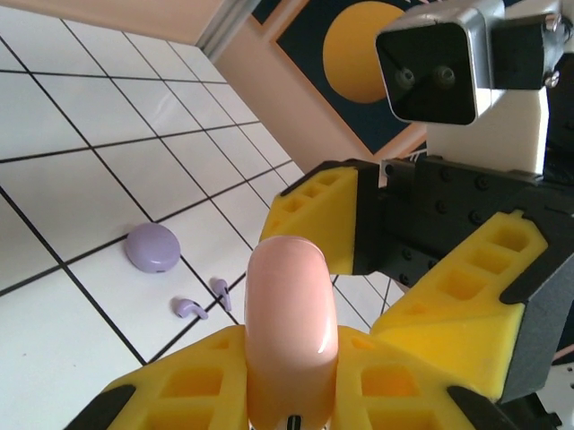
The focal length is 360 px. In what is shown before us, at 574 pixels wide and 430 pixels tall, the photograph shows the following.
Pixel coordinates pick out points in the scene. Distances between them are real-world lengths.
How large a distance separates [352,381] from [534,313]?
0.063 metres

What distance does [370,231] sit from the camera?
189 millimetres

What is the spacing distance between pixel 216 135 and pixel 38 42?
0.789ft

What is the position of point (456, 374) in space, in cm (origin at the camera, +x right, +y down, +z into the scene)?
(4.8, 4.4, 9.9)

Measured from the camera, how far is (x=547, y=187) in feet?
0.424

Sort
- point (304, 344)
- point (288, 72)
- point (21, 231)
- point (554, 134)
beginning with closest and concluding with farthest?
point (304, 344)
point (554, 134)
point (21, 231)
point (288, 72)

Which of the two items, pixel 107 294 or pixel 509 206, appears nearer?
pixel 509 206

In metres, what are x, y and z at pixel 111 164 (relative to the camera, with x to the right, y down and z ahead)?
(-0.179, -0.054, 0.363)

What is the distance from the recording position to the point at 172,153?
1.462ft

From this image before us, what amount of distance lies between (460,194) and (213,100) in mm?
536

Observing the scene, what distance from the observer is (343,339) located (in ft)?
0.264

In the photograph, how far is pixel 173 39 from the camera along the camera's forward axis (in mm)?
667

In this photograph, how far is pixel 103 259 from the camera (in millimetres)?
295

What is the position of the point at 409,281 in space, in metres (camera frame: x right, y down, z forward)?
(0.065, 0.034, 0.187)

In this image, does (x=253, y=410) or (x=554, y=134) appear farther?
(x=554, y=134)

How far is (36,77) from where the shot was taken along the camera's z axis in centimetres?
36.1

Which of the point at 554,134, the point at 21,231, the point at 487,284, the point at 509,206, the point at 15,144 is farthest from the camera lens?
the point at 15,144

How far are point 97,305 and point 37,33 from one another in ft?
1.107

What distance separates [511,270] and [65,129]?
0.389 m

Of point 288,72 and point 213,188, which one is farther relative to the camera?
point 288,72

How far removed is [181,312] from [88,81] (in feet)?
0.985

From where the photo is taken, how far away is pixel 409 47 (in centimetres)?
13.7

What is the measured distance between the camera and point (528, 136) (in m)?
0.140
